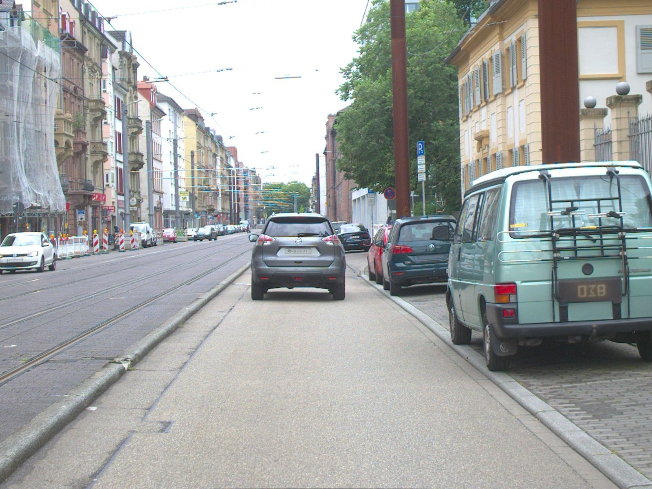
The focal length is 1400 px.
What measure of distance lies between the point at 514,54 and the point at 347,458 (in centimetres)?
3651

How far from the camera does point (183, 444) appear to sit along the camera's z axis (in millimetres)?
9632

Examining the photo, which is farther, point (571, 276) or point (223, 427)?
point (571, 276)

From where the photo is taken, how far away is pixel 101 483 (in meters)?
8.20

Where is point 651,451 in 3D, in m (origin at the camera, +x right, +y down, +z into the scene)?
(2.16, 1.37, 9.31)

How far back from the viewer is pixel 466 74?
61.3m

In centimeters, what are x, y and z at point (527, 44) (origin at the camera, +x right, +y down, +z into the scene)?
(604, -596, 4185)

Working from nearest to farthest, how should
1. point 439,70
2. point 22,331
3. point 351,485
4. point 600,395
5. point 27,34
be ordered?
point 351,485 → point 600,395 → point 22,331 → point 439,70 → point 27,34

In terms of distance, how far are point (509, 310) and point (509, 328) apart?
177 millimetres

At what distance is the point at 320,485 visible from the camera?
8163 millimetres

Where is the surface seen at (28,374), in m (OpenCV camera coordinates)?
(-2.87, 1.24, 13.44)

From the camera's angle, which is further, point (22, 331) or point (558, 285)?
point (22, 331)

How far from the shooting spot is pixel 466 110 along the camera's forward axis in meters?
61.5

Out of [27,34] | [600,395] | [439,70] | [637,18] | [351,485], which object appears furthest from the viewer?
[27,34]

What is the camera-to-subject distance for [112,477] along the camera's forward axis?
27.2ft

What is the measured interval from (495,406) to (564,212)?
2341mm

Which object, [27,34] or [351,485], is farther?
[27,34]

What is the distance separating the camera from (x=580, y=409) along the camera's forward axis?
11427 millimetres

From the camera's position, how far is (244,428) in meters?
10.4

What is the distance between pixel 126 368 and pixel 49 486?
18.3ft

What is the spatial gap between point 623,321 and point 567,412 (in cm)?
215

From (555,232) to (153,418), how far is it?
442cm

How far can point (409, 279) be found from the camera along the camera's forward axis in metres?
28.2
